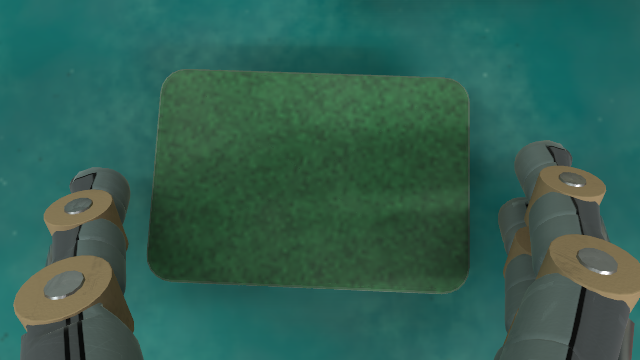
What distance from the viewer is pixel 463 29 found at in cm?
15.4

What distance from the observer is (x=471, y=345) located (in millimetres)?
142

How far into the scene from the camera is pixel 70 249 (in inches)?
3.45

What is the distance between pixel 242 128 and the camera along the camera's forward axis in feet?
0.389

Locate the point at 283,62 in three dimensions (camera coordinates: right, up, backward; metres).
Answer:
(-0.014, 0.046, -0.154)

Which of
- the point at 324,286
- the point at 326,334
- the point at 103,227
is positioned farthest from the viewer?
the point at 326,334

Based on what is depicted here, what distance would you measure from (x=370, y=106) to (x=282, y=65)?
51 millimetres

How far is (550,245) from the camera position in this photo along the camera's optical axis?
2.82 inches

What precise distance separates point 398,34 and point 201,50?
77 mm

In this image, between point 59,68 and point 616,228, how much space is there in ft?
0.724

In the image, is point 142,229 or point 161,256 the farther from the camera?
point 142,229

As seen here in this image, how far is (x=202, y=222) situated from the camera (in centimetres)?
11.6

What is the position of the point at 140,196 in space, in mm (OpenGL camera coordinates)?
(-68, -6, -149)

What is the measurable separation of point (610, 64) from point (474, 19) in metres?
0.055

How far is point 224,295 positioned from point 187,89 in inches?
2.93

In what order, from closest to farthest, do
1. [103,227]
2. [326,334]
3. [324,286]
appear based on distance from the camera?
1. [103,227]
2. [324,286]
3. [326,334]

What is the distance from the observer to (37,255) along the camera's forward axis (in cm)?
14.8

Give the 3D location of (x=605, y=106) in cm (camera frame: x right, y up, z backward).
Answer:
(10.9, 2.8, -15.0)

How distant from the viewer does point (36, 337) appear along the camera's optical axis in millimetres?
67

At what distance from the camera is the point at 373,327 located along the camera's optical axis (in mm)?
143

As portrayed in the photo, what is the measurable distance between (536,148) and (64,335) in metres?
0.113

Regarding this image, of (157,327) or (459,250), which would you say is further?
(157,327)
